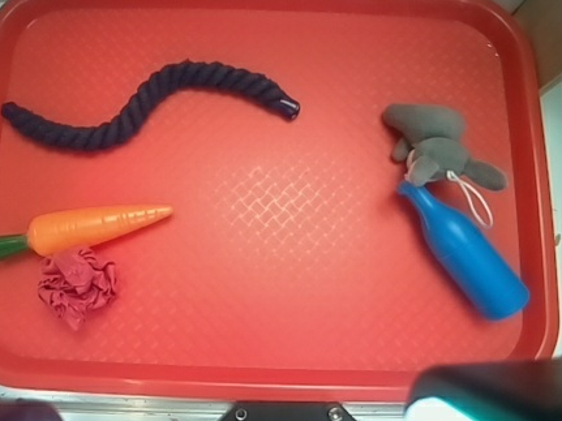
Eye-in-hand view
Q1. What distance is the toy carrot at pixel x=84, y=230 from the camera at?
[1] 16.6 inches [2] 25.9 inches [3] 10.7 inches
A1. 3

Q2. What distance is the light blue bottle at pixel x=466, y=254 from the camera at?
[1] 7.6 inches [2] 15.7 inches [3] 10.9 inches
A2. 3

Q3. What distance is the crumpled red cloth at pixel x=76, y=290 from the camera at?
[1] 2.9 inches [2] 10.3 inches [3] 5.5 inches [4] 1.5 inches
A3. 2

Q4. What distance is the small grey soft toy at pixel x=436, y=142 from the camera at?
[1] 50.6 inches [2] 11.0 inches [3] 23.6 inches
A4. 2

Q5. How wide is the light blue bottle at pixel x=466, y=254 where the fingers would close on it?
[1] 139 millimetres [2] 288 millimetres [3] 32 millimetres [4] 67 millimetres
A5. 3

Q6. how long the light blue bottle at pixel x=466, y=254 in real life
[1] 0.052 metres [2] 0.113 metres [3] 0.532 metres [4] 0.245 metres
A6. 2

